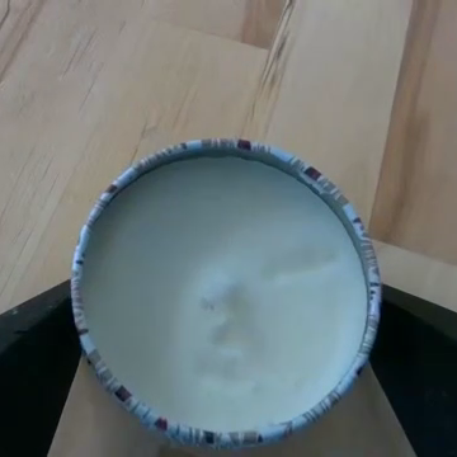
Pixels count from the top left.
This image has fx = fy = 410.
To face the round patterned cup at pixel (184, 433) head-on, the hand should translate 1 cm to the left and 1 cm down.
